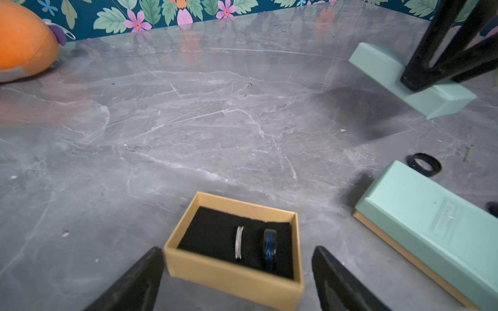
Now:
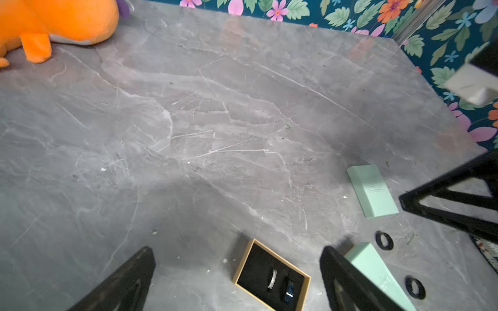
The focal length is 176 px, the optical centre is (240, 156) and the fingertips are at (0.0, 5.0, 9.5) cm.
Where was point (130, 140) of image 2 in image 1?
[55, 141]
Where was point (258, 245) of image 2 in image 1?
[210, 205]
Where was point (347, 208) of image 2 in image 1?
[350, 141]
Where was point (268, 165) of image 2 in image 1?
[229, 124]
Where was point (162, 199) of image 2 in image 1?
[84, 191]
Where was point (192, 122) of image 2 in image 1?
[133, 108]
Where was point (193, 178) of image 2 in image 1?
[129, 159]
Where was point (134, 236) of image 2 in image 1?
[34, 245]
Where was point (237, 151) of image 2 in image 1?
[189, 120]
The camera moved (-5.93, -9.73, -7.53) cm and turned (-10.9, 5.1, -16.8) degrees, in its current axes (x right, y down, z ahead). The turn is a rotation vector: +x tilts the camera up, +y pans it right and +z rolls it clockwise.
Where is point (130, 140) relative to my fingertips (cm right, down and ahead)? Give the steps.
Same point in image 1: (55, 141)
Lens distortion: small
Without the rotation = (55, 141) rotated by (10.9, -5.1, 16.8) degrees = (24, 37)
Shift in x = 24 - 130 = -106 px
Pixels from centre = 24 - 240 = -216 px
Depth = (focal length * move right - pixels from centre * move ahead) / shift = (176 * (-5.93) - (-216) * (-7.53)) / (-106) = (-1043.68 - 1626.48) / (-106) = -2670.16 / (-106) = 25.2 cm
Right of the camera ~ -15.9 cm
Down from the camera ~ -2.1 cm
From the fingertips = (right, down, depth) - fingertips = (-15.9, -2.1, 25.2) - (0.0, 5.0, 9.5) = (-15.9, -7.1, 15.7) cm
Between the fingers? no
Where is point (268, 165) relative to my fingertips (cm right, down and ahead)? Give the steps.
Same point in image 1: (229, 124)
Lens distortion: small
Without the rotation = (229, 124) rotated by (10.9, -5.1, 16.8) degrees = (228, 83)
Shift in y = 83 - 165 = -82 px
Pixels from centre = 83 - 156 = -73 px
Depth = (focal length * move down - pixels from centre * move ahead) / shift = (176 * (-9.73) - (-73) * (-7.53)) / (-82) = (-1712.48 - 549.69) / (-82) = -2262.17 / (-82) = 27.6 cm
Right of the camera = (x - centre x) * depth / focal length = (268 - 240) * 27.6 / 176 = 4.4 cm
Down from the camera = (y - centre y) * depth / focal length = (165 - 156) * 27.6 / 176 = 1.4 cm
From the fingertips = (right, down, depth) - fingertips = (4.4, 1.4, 27.6) - (0.0, 5.0, 9.5) = (4.4, -3.6, 18.1) cm
Between the fingers? no
